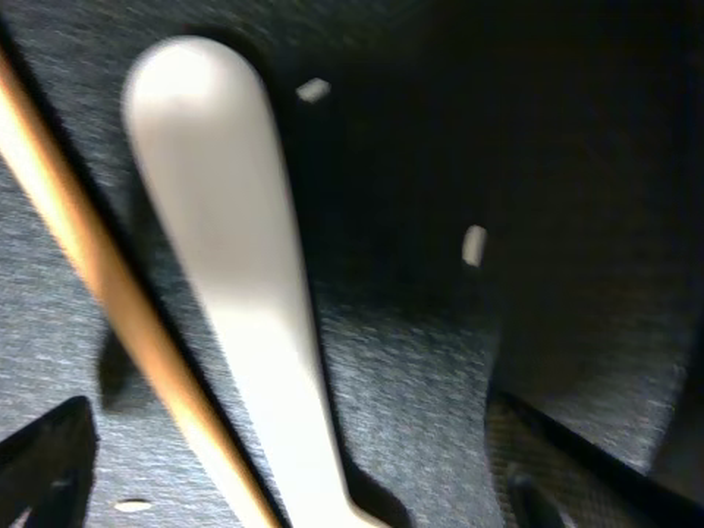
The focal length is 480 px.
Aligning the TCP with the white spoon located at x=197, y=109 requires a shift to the left.
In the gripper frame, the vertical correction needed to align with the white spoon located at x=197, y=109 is 6 centimetres up.
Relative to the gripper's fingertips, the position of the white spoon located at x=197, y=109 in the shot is higher.
